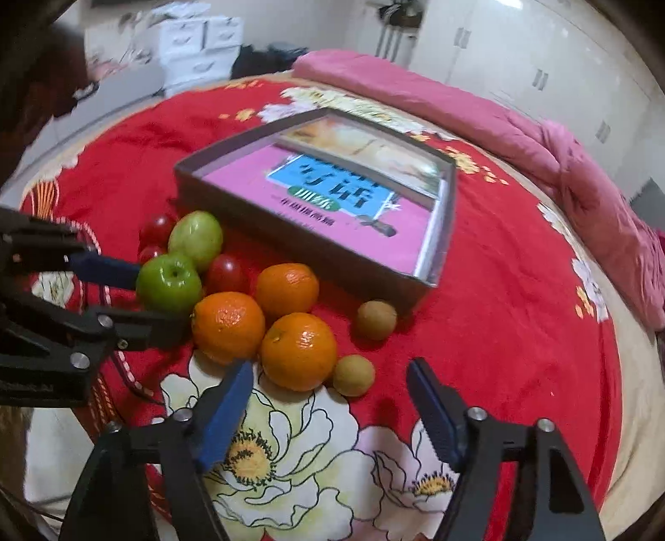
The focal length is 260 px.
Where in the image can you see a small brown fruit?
(354, 375)

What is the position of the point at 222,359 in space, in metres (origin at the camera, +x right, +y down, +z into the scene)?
(-0.058, 0.046, 0.122)

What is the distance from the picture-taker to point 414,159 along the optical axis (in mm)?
339

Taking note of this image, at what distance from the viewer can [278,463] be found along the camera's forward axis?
0.326 ft

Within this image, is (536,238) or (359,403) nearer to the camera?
(359,403)

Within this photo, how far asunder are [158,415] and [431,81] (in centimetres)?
102.4

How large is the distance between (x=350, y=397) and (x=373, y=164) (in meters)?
0.255

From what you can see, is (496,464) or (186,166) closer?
(496,464)

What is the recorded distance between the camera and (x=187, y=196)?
0.191 m

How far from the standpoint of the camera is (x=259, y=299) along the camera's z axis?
14.4 cm

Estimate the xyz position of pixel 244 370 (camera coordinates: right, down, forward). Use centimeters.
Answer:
(-3.7, 4.1, 9.9)

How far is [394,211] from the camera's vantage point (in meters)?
0.245

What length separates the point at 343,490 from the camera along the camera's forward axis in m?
0.093

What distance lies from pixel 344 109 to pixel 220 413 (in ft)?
1.757

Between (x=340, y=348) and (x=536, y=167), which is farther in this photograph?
(x=536, y=167)

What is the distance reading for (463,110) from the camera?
57.8 centimetres

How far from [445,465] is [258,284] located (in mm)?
150

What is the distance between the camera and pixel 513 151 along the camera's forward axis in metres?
0.553
